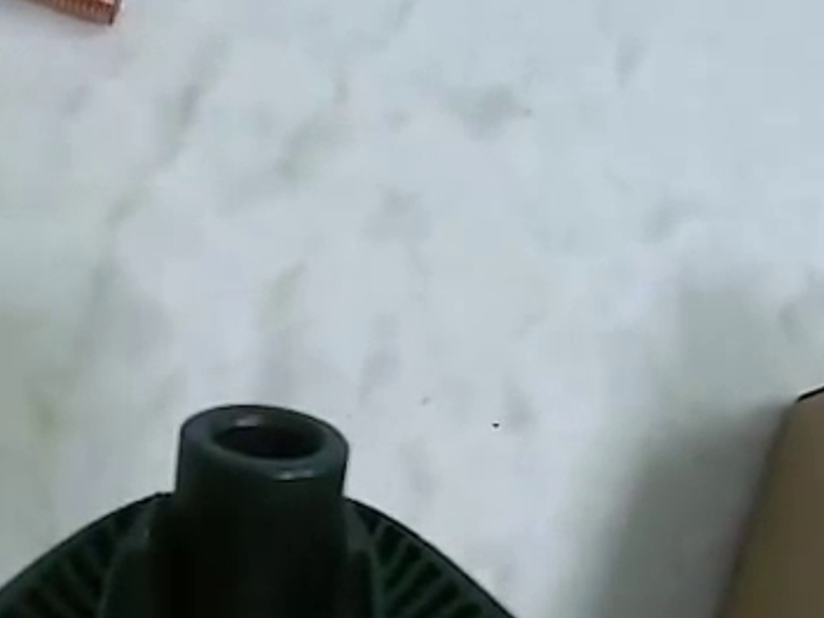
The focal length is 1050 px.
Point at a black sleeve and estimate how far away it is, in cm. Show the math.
Pixel: (256, 565)
Endpoints: (168, 577), (341, 583)
Apparent size = sqrt((341 - 168)^2 + (583 - 577)^2) = 173 px
Real size: about 2.1 cm
Distance from the camera = focal length * real size / apparent size = 1050 * 2.1 / 173 = 12.7 cm
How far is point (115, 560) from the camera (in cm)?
11.6
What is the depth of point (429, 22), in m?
0.230
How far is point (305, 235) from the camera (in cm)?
20.9
